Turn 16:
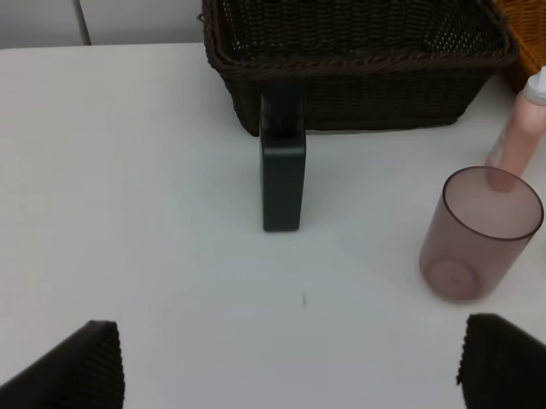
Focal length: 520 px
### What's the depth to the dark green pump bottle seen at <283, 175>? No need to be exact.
40 centimetres.

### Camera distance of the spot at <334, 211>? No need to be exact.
48 centimetres.

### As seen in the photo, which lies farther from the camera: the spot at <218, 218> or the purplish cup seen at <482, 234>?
The spot at <218, 218>.

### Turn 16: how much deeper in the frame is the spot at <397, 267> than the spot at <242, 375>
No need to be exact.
7 centimetres.

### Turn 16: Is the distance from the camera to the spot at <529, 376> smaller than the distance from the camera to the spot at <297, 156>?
Yes.

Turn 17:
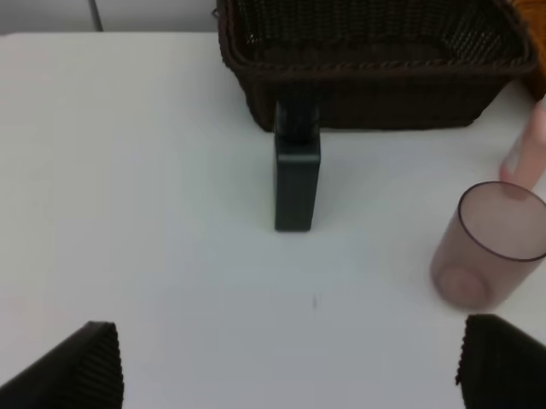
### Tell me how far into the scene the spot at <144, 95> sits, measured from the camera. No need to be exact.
56 centimetres.

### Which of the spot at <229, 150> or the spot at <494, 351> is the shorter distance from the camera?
The spot at <494, 351>.

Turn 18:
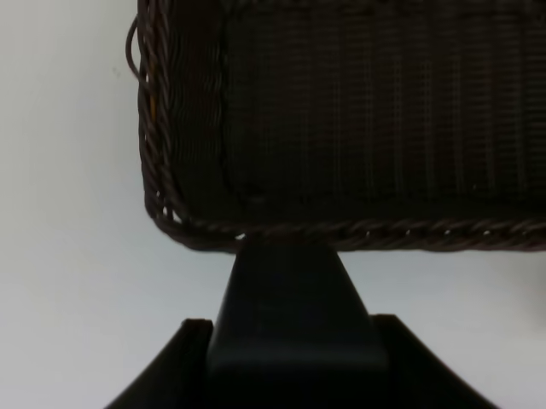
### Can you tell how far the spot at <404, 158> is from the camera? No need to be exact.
34 centimetres.

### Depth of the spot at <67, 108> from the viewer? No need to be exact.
33 centimetres.

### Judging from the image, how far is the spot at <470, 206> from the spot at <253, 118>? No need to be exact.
15 centimetres.

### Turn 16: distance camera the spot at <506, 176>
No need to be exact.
38 centimetres.

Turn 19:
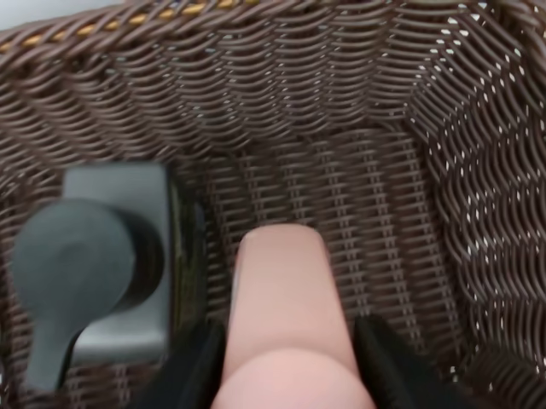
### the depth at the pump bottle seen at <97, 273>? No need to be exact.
13 centimetres.

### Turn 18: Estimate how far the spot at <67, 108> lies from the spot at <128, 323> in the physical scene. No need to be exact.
14 centimetres.

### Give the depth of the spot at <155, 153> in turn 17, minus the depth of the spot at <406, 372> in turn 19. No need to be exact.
42 centimetres.

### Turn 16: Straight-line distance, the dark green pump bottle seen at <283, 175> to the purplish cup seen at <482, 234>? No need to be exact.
15 centimetres.

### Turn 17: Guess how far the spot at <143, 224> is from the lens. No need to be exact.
46 centimetres.

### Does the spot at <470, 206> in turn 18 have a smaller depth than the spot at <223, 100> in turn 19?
No.

